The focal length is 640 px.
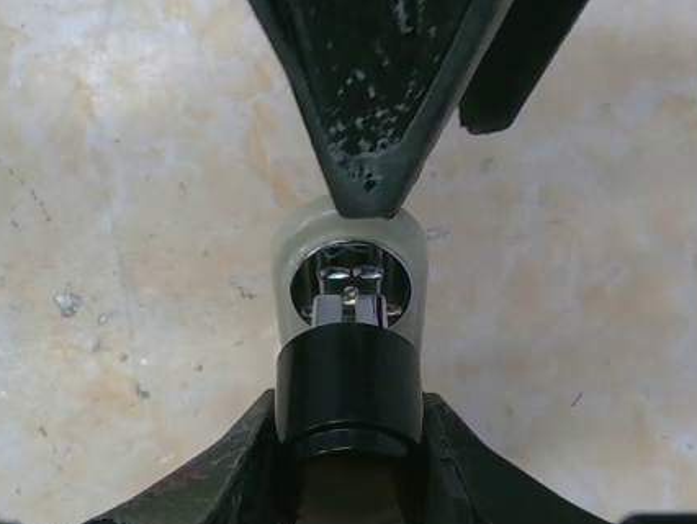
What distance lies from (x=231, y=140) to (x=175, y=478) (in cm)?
18.9

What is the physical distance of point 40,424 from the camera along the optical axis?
235mm

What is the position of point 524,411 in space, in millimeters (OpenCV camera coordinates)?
(73, 62, 258)

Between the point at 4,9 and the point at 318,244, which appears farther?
the point at 4,9

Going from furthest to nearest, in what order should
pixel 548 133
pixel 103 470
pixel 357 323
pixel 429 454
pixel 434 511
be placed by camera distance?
pixel 548 133 > pixel 103 470 > pixel 357 323 > pixel 429 454 > pixel 434 511

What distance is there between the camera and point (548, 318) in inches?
10.46

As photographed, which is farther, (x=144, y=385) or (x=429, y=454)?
(x=144, y=385)

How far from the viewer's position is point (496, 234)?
10.59 inches

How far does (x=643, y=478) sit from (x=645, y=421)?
0.95 inches

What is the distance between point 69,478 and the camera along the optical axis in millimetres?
233

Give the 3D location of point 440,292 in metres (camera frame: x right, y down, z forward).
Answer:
(0.038, 0.013, 0.262)

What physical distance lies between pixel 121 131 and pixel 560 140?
7.14 inches

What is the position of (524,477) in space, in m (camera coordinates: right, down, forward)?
(0.026, 0.031, 0.090)

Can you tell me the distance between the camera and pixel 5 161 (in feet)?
0.821

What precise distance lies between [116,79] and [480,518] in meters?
0.237

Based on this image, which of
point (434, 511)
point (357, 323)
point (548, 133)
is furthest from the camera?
point (548, 133)

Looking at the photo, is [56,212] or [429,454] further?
[56,212]

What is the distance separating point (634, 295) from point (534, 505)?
21.8cm

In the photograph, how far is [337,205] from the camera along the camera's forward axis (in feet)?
0.393

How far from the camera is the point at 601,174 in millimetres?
279

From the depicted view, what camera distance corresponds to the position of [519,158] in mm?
276

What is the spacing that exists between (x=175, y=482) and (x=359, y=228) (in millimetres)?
67

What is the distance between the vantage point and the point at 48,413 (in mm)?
236
